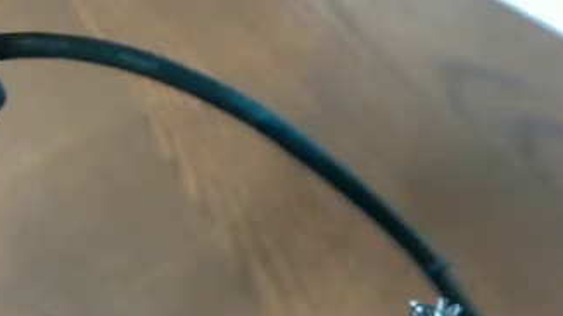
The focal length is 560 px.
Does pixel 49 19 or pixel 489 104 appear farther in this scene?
pixel 49 19

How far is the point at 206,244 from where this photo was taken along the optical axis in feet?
1.416

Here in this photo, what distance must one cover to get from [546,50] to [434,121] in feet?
0.398

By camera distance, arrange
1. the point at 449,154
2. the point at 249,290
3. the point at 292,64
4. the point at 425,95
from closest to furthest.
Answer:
the point at 249,290
the point at 449,154
the point at 425,95
the point at 292,64

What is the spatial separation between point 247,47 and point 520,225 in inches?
12.27

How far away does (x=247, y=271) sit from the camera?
41.0 centimetres

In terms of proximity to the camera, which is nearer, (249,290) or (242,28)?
(249,290)

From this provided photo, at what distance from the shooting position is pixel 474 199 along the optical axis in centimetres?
41.9

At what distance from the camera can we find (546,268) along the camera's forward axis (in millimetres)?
377

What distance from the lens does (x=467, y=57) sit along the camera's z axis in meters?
0.515

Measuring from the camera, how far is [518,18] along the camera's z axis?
0.535m

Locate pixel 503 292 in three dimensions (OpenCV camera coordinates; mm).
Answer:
(140, 86, 371)

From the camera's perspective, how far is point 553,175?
0.422 m

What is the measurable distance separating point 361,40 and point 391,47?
3.0 cm

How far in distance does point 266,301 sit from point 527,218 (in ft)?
0.616

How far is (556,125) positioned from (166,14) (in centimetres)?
42.1

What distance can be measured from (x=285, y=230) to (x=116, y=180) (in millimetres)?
168

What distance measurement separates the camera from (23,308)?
420 millimetres

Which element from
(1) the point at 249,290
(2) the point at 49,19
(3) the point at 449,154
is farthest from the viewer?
(2) the point at 49,19

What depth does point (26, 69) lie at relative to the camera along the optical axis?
2.069 feet

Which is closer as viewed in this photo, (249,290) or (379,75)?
(249,290)

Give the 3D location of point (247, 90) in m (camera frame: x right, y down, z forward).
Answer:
(-0.034, -0.064, 0.537)

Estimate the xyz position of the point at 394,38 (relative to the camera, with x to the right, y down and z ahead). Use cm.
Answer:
(10.5, -11.3, 54.8)
